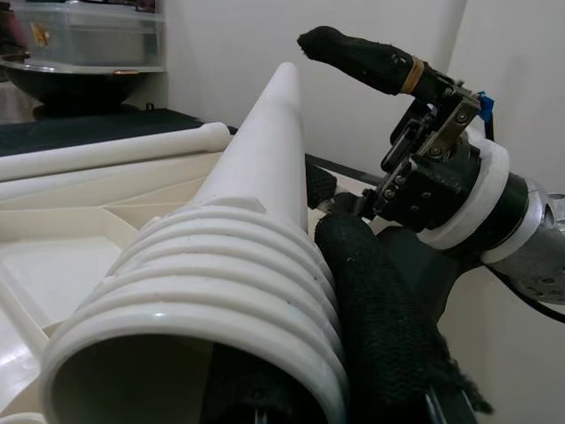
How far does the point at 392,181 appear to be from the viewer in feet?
0.627

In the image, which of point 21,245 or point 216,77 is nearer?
point 21,245

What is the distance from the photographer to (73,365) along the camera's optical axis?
0.076 m

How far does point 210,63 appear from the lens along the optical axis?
0.856m

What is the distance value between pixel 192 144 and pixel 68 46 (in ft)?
1.668

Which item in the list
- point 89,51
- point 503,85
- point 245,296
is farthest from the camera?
point 89,51

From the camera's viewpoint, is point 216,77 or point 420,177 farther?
point 216,77

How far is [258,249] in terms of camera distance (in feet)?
0.247

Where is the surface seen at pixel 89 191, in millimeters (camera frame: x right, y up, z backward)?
(-216, 22, -408)

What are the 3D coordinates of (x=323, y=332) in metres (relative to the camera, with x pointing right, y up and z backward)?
(0.008, -0.024, -0.071)

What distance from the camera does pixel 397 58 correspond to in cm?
17.7

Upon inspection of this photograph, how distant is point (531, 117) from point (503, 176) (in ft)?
1.415

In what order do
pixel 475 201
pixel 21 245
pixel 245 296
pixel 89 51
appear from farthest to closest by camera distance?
1. pixel 89 51
2. pixel 21 245
3. pixel 475 201
4. pixel 245 296

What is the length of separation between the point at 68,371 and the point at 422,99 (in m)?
0.184

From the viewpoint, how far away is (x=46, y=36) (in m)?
0.837

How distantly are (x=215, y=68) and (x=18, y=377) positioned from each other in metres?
0.776

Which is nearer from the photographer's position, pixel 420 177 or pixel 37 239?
pixel 420 177

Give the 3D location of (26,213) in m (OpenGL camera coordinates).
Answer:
(-0.248, -0.001, -0.353)

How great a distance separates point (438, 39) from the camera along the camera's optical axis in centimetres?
55.5

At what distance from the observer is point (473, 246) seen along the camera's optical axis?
196 mm

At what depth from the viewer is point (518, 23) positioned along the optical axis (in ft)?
1.614

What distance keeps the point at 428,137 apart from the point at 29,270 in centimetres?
33.8
